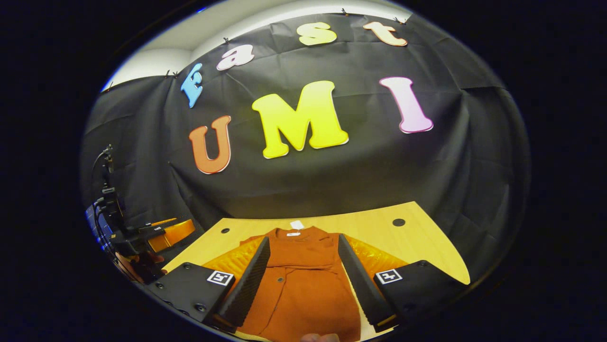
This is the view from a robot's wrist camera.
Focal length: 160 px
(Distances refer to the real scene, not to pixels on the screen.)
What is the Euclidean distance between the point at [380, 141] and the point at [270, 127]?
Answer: About 503 mm
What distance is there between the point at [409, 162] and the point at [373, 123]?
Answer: About 258 mm
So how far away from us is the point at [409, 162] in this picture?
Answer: About 567 mm
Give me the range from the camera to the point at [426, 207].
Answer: About 603 mm
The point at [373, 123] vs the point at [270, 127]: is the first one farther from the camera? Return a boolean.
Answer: False
